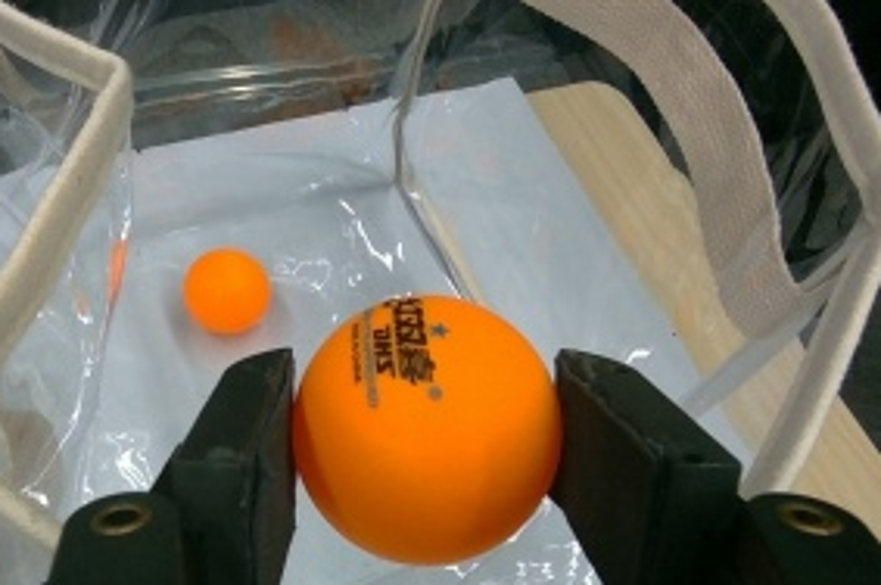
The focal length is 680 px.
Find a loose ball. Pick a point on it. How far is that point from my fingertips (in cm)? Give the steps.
Where the fingertips would meet: at (422, 402), depth ≈ 11.2 cm
Loose ball: at (228, 287), depth ≈ 30.9 cm
Ahead = object depth - fingertip depth = 30.9 - 11.2 = 19.7 cm
Right of the fingertips ≈ -7.3 cm
Down from the fingertips ≈ -4.1 cm
Straight-line distance = sqrt(ahead^2 + right^2 + down^2) = sqrt(19.7^2 + (-7.3)^2 + (-4.1)^2) = 21.4 cm
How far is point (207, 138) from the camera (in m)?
0.382
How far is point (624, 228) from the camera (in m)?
0.430
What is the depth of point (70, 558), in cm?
6.0
